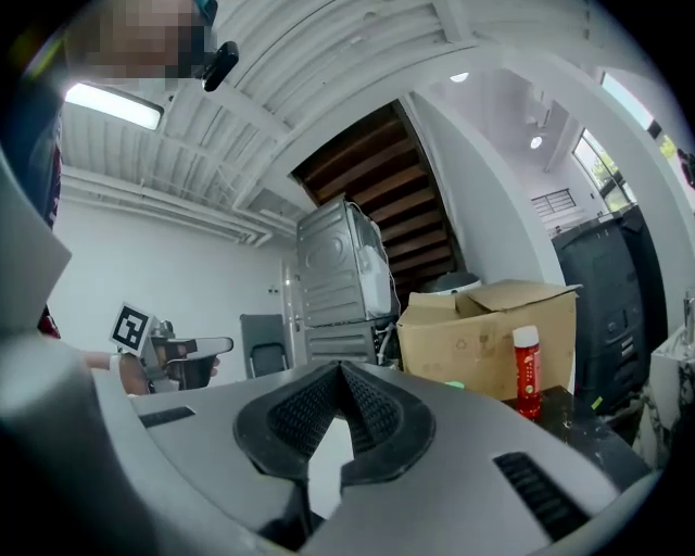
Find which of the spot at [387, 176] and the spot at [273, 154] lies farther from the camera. the spot at [387, 176]
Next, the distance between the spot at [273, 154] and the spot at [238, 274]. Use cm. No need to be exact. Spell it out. one hundred sixty centimetres
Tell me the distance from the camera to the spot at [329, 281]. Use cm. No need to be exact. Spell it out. one hundred centimetres
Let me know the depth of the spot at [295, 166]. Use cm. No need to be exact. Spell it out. one hundred thirty-eight centimetres
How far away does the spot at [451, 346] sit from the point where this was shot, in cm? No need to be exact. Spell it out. thirty-eight centimetres
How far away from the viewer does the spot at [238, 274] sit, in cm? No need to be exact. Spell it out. two hundred five centimetres
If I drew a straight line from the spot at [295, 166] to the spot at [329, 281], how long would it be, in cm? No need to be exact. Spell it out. one hundred twenty-three centimetres
